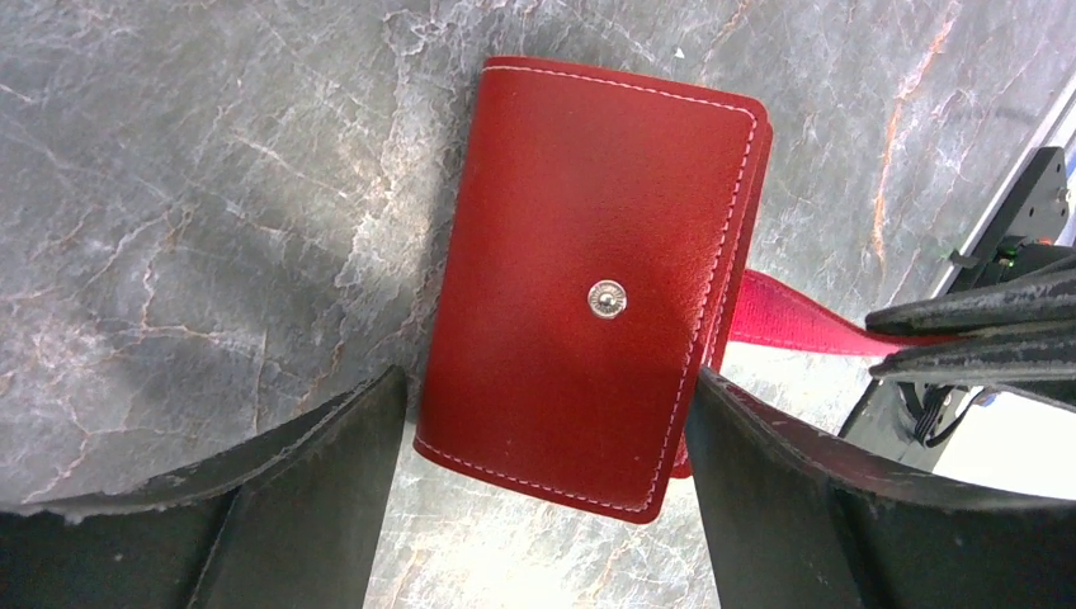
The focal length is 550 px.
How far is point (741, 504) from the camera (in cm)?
10.0
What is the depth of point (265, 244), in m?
0.129
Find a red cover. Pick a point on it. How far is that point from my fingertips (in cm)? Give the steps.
Where the fingertips would meet: at (539, 374), depth: about 14.9 cm
Red cover: at (614, 170), depth: about 12.6 cm
Forward = object depth - fingertip depth = 12.6 - 14.9 = -2.3 cm
Right of the fingertips: about 1.8 cm
Down from the fingertips: about -5.0 cm
Straight-line distance = sqrt(forward^2 + right^2 + down^2) = sqrt((-2.3)^2 + 1.8^2 + (-5.0)^2) = 5.8 cm
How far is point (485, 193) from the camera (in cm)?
13.3
